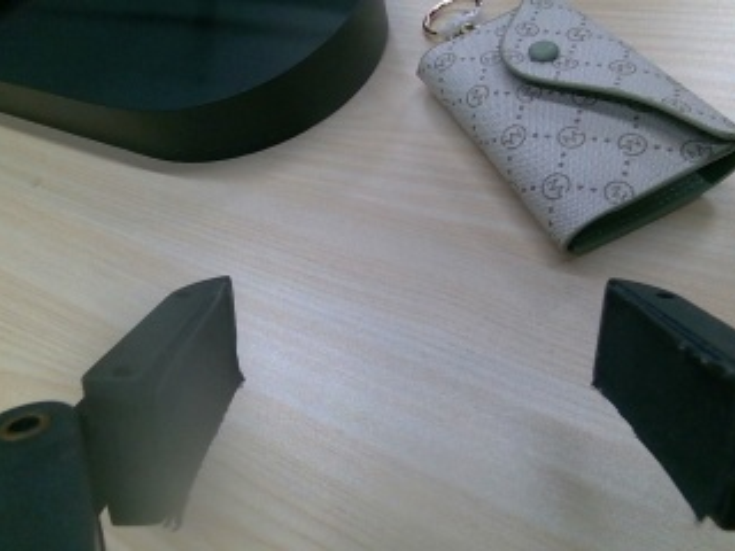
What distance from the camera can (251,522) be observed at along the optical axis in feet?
0.448

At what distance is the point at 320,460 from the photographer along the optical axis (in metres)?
0.142

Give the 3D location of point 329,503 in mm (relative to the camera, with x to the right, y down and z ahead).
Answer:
(-10, 62, 135)

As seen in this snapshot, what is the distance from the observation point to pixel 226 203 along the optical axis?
0.662 feet

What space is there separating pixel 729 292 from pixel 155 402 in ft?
0.509

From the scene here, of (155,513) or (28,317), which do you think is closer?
(155,513)

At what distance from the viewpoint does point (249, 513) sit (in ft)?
0.453

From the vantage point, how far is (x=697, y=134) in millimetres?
148

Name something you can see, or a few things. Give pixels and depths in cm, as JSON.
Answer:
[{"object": "grey patterned key pouch", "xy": [586, 113], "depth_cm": 15.9}, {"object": "dark oval tray", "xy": [173, 122], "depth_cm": 19.8}]

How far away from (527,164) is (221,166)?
0.126 meters

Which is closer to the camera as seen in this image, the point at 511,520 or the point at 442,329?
the point at 511,520

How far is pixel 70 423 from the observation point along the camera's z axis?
0.061 metres

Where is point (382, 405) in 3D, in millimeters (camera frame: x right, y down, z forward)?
(4, 38, 146)

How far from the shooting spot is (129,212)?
0.210m

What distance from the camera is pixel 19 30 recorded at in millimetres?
315

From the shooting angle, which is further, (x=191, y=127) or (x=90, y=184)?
(x=90, y=184)

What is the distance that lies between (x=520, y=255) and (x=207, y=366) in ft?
0.370

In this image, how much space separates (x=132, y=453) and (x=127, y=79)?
0.252 m
